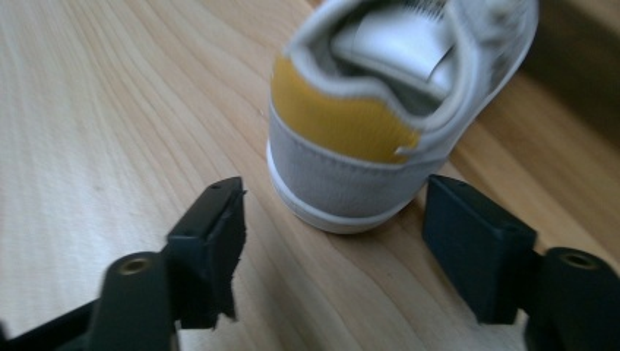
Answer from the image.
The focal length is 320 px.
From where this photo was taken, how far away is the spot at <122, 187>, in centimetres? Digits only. 12.8
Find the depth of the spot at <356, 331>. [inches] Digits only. 4.5
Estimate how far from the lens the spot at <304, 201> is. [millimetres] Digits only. 111
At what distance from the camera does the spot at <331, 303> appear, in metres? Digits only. 0.116
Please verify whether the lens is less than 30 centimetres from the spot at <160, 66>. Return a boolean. True
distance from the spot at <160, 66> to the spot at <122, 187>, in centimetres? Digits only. 6.8
